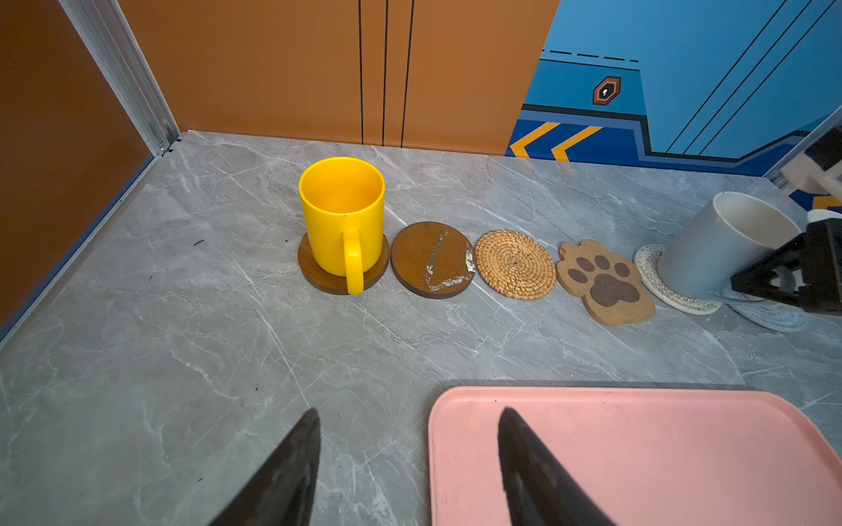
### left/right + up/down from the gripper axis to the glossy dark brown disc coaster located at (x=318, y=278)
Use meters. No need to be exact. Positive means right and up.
[-0.10, -0.08]

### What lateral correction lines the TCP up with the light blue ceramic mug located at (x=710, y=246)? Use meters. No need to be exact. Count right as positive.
+0.33

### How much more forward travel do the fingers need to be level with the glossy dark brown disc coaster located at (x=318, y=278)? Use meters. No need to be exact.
0.23

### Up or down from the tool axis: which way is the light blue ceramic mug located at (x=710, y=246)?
down

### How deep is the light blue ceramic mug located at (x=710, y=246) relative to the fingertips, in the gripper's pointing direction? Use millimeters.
230

